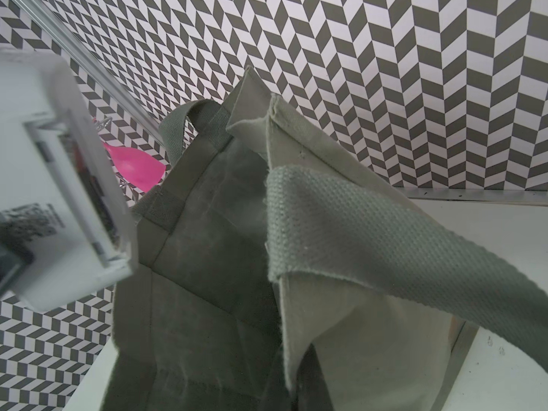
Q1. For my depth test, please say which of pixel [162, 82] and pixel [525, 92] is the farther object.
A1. pixel [162, 82]

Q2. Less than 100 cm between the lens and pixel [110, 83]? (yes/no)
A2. yes

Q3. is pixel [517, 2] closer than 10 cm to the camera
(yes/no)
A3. no

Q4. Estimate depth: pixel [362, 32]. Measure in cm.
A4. roughly 31.7 cm

